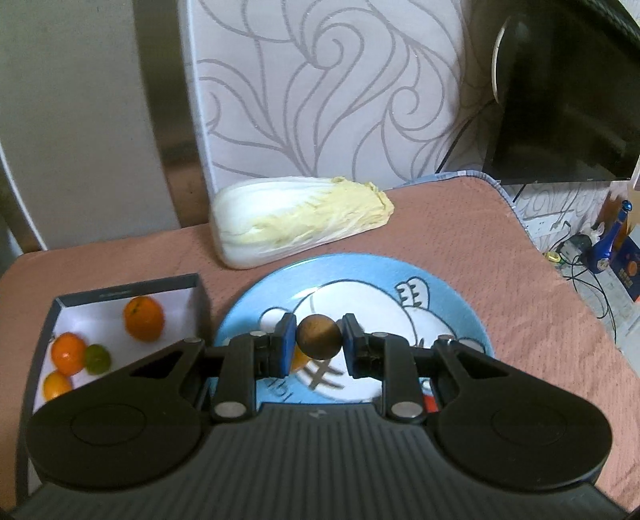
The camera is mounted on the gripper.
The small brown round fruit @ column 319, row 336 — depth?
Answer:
It's 0.128 m away.
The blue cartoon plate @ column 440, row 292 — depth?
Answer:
It's 0.234 m away.
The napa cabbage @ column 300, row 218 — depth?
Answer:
It's 0.270 m away.
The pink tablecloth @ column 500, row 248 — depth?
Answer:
It's 0.321 m away.
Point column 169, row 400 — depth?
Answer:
It's 0.060 m away.
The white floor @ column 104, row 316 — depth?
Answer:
It's 0.230 m away.
